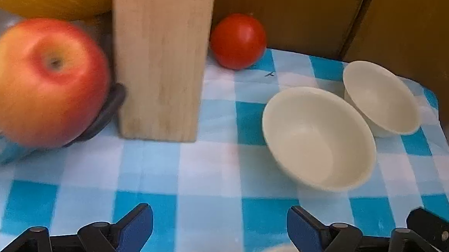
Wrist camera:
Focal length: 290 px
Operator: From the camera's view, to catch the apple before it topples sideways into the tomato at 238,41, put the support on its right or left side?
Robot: right
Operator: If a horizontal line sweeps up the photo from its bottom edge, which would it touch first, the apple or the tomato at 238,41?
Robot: the apple
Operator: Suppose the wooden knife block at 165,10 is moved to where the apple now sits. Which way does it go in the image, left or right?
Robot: left
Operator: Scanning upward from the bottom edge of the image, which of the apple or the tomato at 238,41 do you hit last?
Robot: the tomato
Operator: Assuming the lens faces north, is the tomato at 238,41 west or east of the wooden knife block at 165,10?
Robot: east
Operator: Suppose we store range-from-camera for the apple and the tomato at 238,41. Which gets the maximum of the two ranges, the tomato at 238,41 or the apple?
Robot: the tomato
